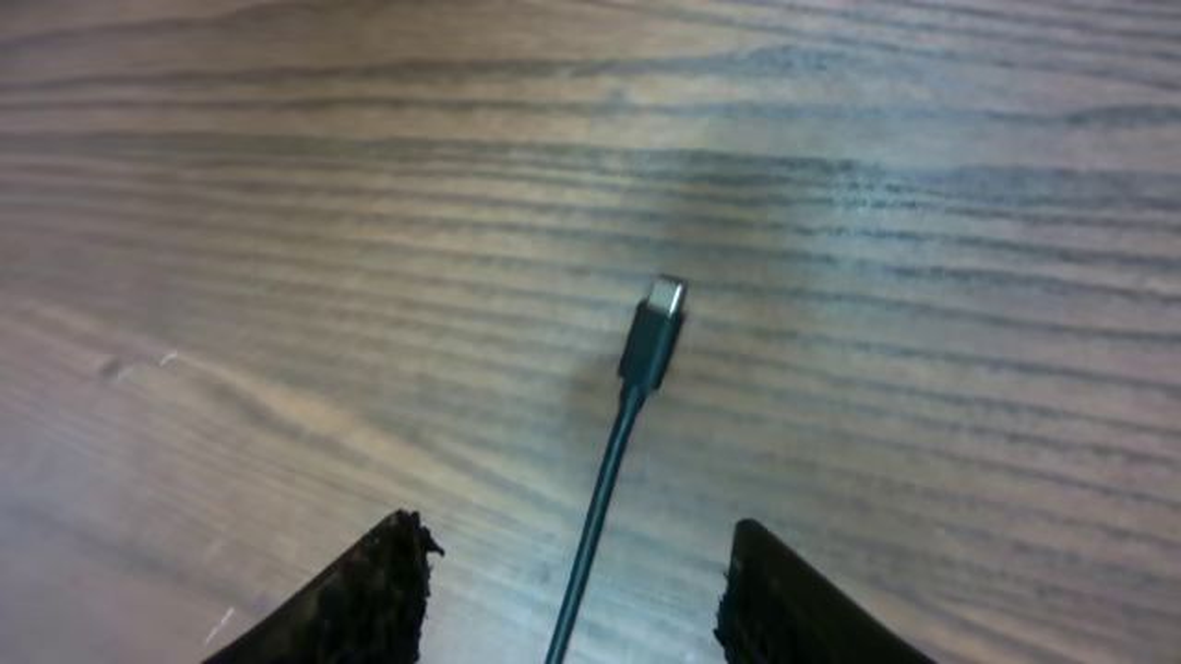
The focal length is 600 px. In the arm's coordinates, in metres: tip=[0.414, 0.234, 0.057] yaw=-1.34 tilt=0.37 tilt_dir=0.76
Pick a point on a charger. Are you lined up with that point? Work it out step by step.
Charger: pixel (628, 399)
Where the gripper would land: (633, 435)
Offset right in the image ≈ -0.001 m
Offset up in the image ≈ 0.009 m
Image right, in the arm's axes = (cos(yaw), sin(yaw)) = (cos(-1.34), sin(-1.34)) = (0.229, -0.973)
Image up, in the arm's axes = (-sin(yaw), cos(yaw)) = (0.973, 0.229)
Move = offset right × image right + offset up × image up = -0.001 × (0.229, -0.973) + 0.009 × (0.973, 0.229) = (0.009, 0.003) m
New position = tip + move = (0.414, 0.234) + (0.009, 0.003) = (0.423, 0.237) m
Distance to move = √(0.009² + 0.003²) = 0.009 m
Lined up (within 0.02 m)? 0.009 < 0.02, so yes
